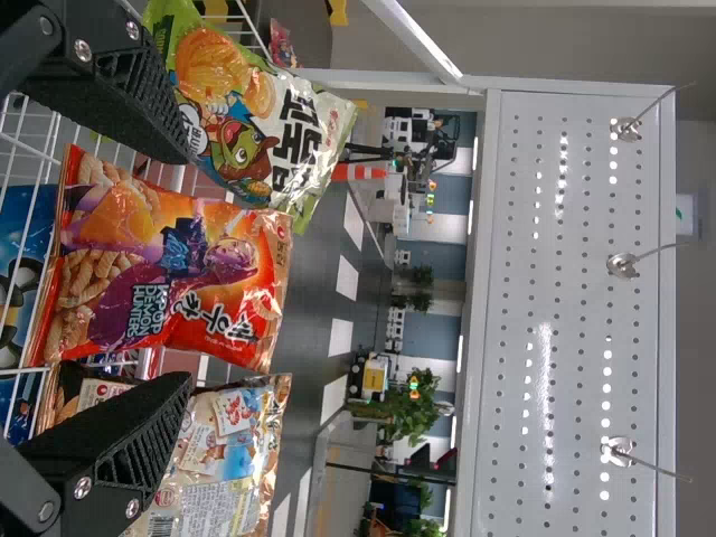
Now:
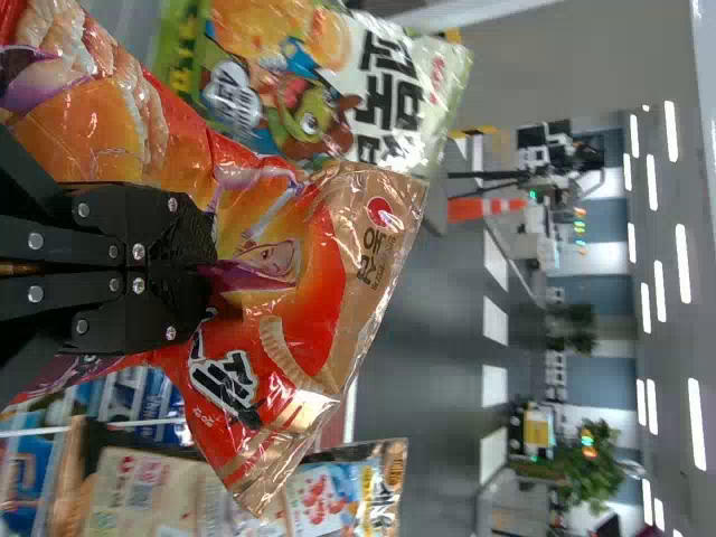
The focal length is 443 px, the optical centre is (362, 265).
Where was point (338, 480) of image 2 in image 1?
[247, 398]
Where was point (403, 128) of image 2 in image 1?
[305, 162]
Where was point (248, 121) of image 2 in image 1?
[197, 150]
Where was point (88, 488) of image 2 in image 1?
[73, 406]
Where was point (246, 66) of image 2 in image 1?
[199, 109]
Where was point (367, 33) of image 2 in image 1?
[287, 91]
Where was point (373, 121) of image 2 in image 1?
[285, 156]
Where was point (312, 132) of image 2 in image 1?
[242, 161]
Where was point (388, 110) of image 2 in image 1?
[297, 149]
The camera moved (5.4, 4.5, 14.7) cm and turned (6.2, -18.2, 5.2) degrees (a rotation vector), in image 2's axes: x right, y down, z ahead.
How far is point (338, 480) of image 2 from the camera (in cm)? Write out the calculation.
Match in image 1: (247, 398)
Lens distortion: small
Without the rotation = (247, 398) rotated by (-6.2, 18.2, -5.2) degrees = (403, 452)
Disparity in x = 403 - 338 = 65 px
Pixels from centre = 403 - 362 = 41 px
Depth = (focal length * move right - pixels from centre * move ahead) / disparity = (443 * 5.4 - 41 * 14.7) / 65 = (2392.2 - 602.7) / 65 = 1789.5 / 65 = 27.5 cm
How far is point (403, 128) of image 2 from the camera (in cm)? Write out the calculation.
Match in image 1: (305, 162)
Lens distortion: small
Without the rotation = (305, 162) rotated by (-6.2, 18.2, -5.2) degrees = (440, 210)
Disparity in y = 210 - 128 = 82 px
Pixels from centre = 210 - 265 = -55 px
Depth = (focal length * move down - pixels from centre * move ahead) / disparity = (443 * 4.5 - (-55) * 14.7) / 82 = (1993.5 - (-808.5)) / 82 = 2802 / 82 = 34.2 cm
